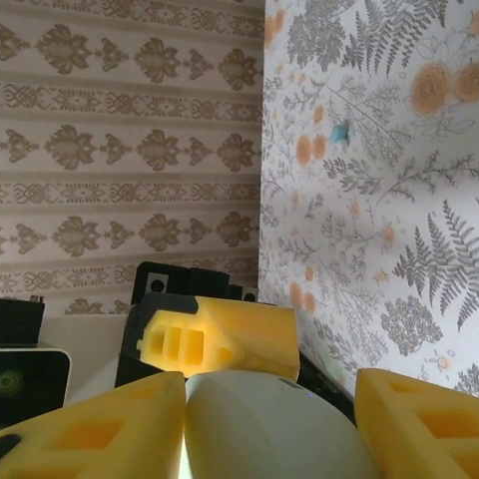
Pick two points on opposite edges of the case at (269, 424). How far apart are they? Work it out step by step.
Actual size ≈ 3.8 cm
Opposite edges: (186, 424), (352, 424)
Size in pixels = 352 − 186 = 166 px
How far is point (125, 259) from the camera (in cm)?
67.0
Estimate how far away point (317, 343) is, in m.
0.508
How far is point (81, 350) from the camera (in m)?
0.164
